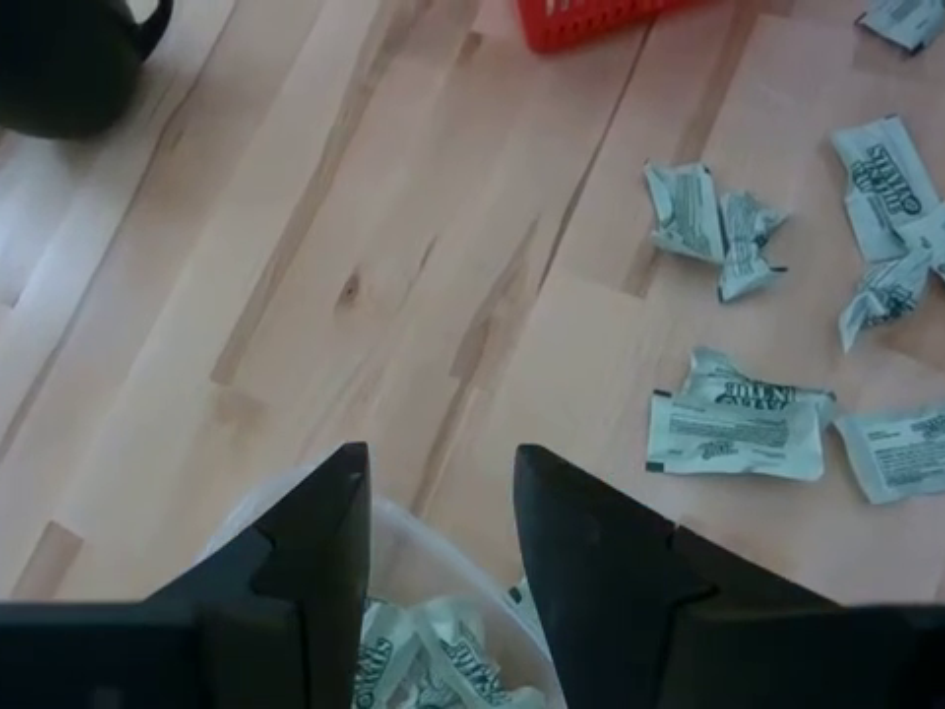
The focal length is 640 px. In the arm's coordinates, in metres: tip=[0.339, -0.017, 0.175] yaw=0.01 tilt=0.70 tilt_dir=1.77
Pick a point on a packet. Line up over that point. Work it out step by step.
Packet: at (934, 450)
Where the gripper would land: (473, 537)
Gap right in the picture: about 0.173 m
Gap up in the picture: about 0.027 m
Picture right, in the arm's axes = (cos(yaw), sin(yaw)) = (cos(0.01), sin(0.01)) = (1.000, 0.010)
Picture up, in the arm's axes = (-sin(yaw), cos(yaw)) = (-0.010, 1.000)
Move = gap right * picture right + gap up * picture up = 0.173 * (1.000, 0.010) + 0.027 * (-0.010, 1.000) = (0.173, 0.029) m
Goal = tip + move = (0.339, -0.017) + (0.173, 0.029) = (0.512, 0.012) m
Distance to move = sqrt(0.173^2 + 0.029^2) = 0.175 m
Lined up before the move (within 0.02 m)? 0.175 >= 0.02, so no
